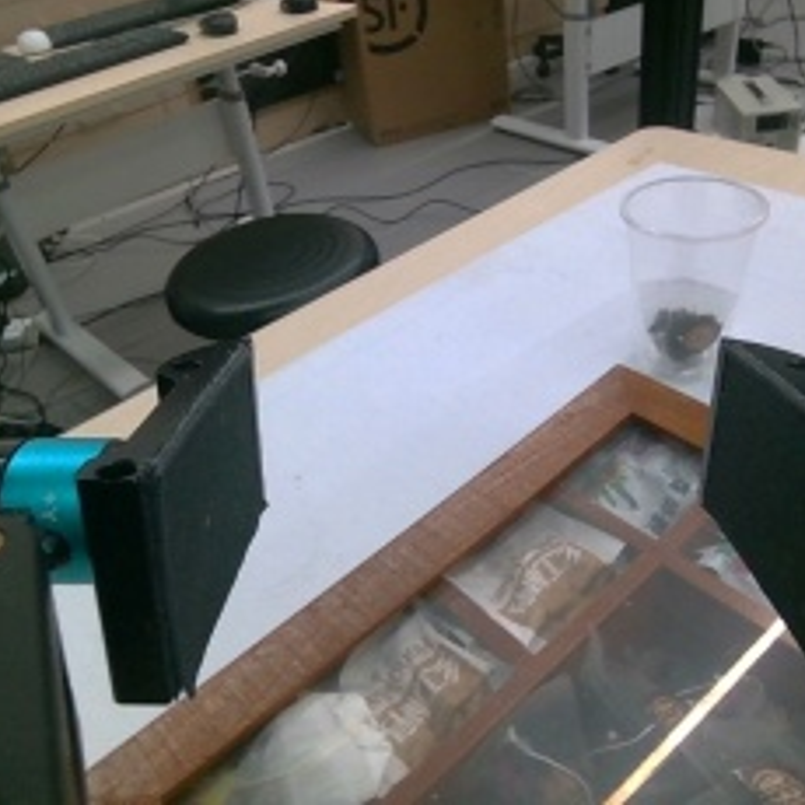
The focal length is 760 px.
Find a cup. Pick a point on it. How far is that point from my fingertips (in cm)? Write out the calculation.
Where the fingertips would meet: pixel (484, 398), depth ≈ 11.2 cm
Cup: pixel (691, 215), depth ≈ 40.8 cm
Ahead = object depth - fingertip depth = 40.8 - 11.2 = 29.6 cm
Right of the fingertips ≈ 13.8 cm
Down from the fingertips ≈ -9.3 cm
Total distance = √(ahead² + right² + down²) = √(29.6² + 13.8² + (-9.3)²) = 34.0 cm
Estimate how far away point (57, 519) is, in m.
0.08
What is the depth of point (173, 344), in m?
1.83
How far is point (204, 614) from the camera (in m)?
0.09
